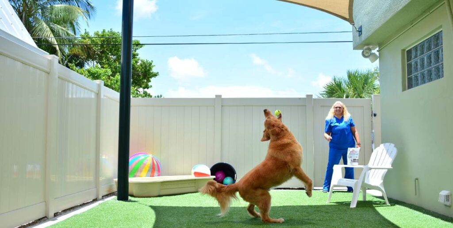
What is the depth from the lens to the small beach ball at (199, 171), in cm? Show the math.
Opposite edges: (191, 170), (210, 170)
Real size parallel to the image plane ≈ 34.4 cm
Size in pixels = 210 - 191 = 19 px
Focal length ≈ 380 px
Depth = focal length × real size / size in pixels = 380 × 34.4 / 19 = 688.0 cm
